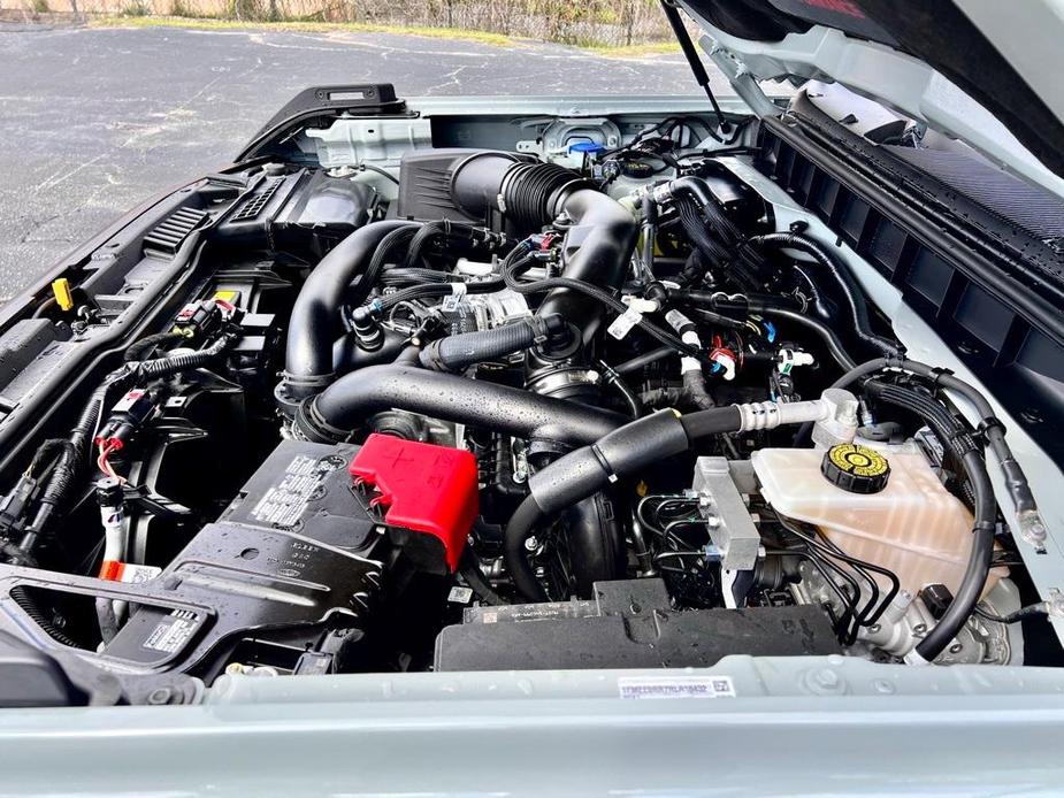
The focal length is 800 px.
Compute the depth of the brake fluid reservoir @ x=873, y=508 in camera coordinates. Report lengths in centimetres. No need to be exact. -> I'd estimate 60 cm.
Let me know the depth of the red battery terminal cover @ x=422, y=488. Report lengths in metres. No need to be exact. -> Looks like 0.69 m.
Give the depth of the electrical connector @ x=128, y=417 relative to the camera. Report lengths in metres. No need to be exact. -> I'd say 0.77 m.
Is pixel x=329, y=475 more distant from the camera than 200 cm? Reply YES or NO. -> NO
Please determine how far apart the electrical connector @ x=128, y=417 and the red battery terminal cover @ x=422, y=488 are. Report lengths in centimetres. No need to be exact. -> ~31 cm
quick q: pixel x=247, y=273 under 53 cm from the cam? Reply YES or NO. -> NO
